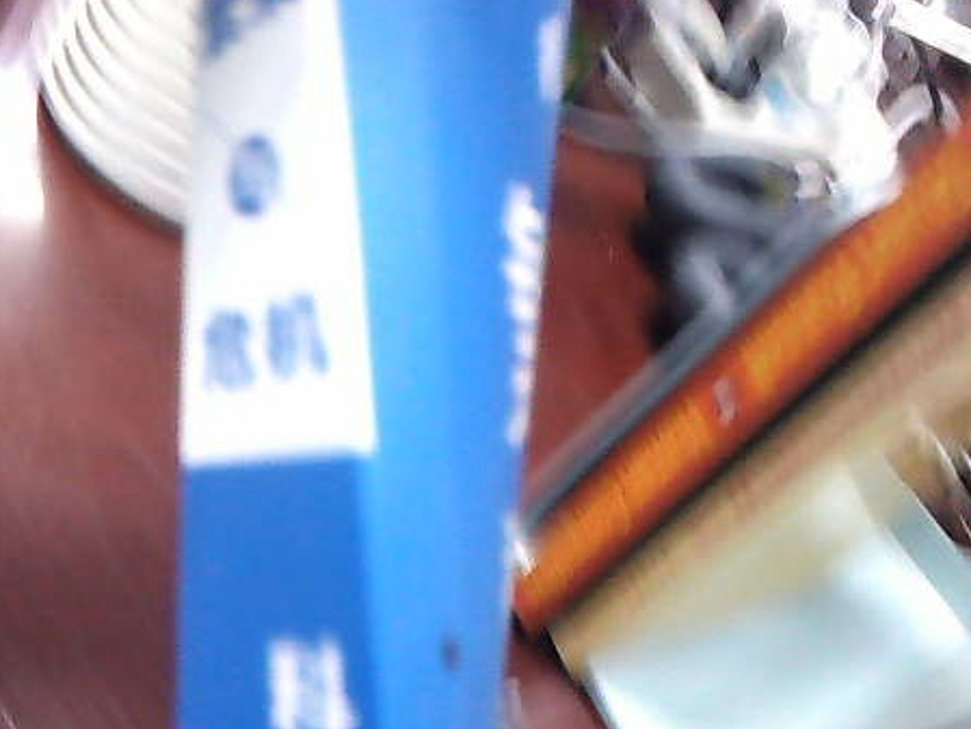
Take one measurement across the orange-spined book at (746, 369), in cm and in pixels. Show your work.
True size ~ 2.4 cm
Edge pixels: (722, 343), (782, 409)
Apparent size = sqrt((782 - 722)**2 + (409 - 343)**2) = 89 px
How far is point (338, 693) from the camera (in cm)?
6.5
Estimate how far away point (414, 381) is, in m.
0.07
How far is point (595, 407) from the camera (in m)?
0.43
